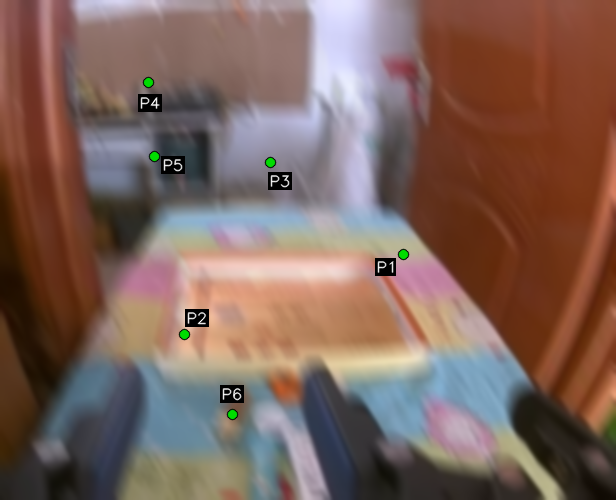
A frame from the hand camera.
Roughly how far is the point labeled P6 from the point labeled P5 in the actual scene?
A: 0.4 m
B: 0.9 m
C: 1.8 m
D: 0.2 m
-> C
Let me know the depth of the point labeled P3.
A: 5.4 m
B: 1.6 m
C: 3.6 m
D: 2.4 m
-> D
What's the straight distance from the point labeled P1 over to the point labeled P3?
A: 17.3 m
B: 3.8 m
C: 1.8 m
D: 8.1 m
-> C
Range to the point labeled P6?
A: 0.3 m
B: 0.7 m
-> A
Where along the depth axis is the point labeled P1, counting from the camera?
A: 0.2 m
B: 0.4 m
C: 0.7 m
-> C
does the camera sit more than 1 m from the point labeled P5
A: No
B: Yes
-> B
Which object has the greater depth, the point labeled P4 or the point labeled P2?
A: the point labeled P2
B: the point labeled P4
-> B
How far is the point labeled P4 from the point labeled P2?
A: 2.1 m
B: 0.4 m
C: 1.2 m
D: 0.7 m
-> A
